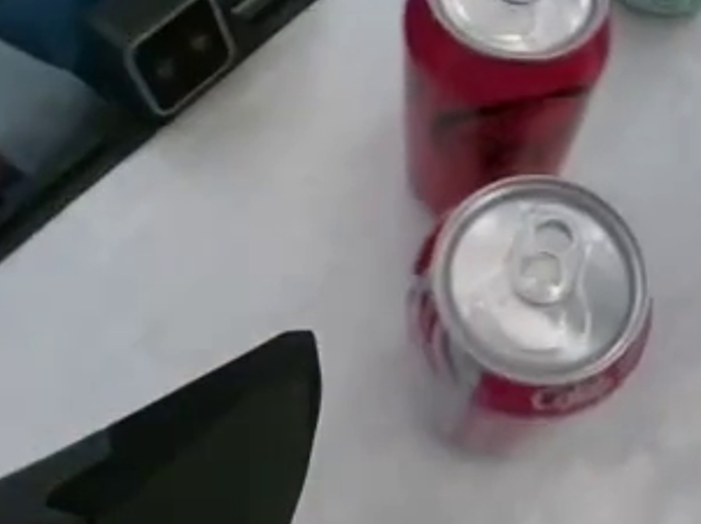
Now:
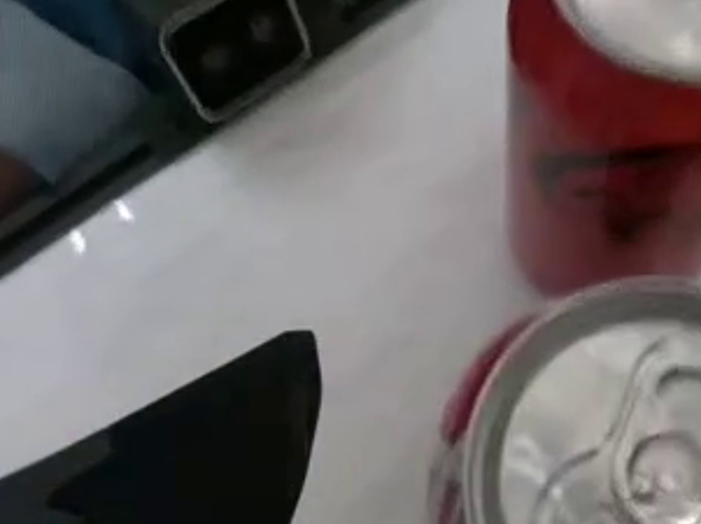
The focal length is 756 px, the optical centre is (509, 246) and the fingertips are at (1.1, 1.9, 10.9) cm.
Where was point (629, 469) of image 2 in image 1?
[521, 274]
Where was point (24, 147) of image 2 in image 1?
[0, 146]
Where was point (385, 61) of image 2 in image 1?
[289, 59]
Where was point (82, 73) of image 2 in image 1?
[46, 83]
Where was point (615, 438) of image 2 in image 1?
[511, 261]
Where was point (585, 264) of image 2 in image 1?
[469, 182]
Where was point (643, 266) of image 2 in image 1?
[510, 181]
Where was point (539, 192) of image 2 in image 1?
[432, 140]
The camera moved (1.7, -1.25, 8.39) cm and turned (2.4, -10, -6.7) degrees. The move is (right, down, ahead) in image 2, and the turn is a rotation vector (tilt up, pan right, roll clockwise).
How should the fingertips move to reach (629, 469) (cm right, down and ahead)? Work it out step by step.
In image 1: (521, 274)
Lens distortion: small
With the camera's turn undone = (521, 274) rotated by (-2.4, 10, 6.7) degrees = (649, 316)
Shift in y = 316 - 469 = -153 px
Pixels from centre = 316 - 246 = 70 px
Depth = (focal length · move down - pixels from centre · move ahead) / shift = (756 · (-1.25) - 70 · 8.39) / (-153) = (-945 - 587.3) / (-153) = -1532.3 / (-153) = 10.0 cm
Right of the camera = (x - centre x) · depth / focal length = (629 - 509) · 10.0 / 756 = 1.6 cm
Down from the camera = (y - centre y) · depth / focal length = (469 - 246) · 10.0 / 756 = 2.9 cm
Offset = (right, down, depth) - fingertips = (1.6, 2.9, 10.0) - (1.1, 1.9, 10.9) = (0.5, 1.0, -0.9) cm
If I closed now, would that point be between the fingertips? yes
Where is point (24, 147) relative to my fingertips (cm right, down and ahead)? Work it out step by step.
In image 1: (0, 146)
Lens distortion: small
With the camera's turn undone = (0, 146) rotated by (-2.4, 10, 6.7) degrees = (187, 140)
Shift in x = 187 - 24 = 163 px
Pixels from centre = 187 - 509 = -322 px
Depth = (focal length · move right - pixels from centre · move ahead) / shift = (756 · 1.7 - (-322) · 8.39) / 163 = (1285.2 - (-2701.58)) / 163 = 3986.78 / 163 = 24.5 cm
Right of the camera ≈ -15.9 cm
Down from the camera ≈ -3.2 cm
Offset = (right, down, depth) - fingertips = (-15.9, -3.2, 24.5) - (1.1, 1.9, 10.9) = (-17.0, -5.1, 13.6) cm
If I closed now, would that point be between the fingertips? no
